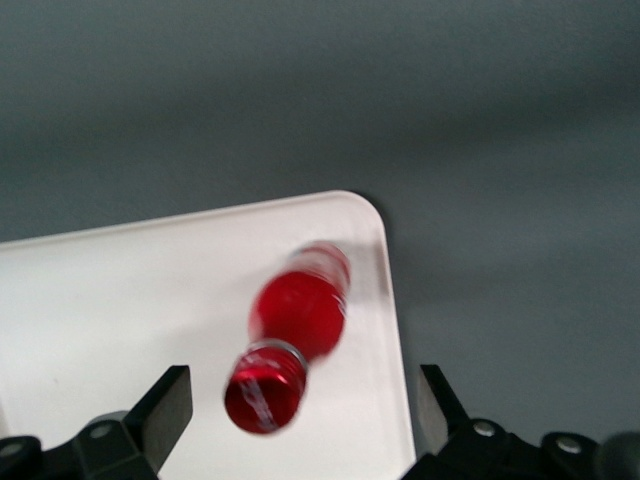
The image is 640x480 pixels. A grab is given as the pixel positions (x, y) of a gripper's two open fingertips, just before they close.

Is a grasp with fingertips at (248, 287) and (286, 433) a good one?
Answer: Yes

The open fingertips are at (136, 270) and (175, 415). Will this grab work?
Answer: No

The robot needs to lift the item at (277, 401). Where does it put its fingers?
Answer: [[221, 339], [332, 383]]

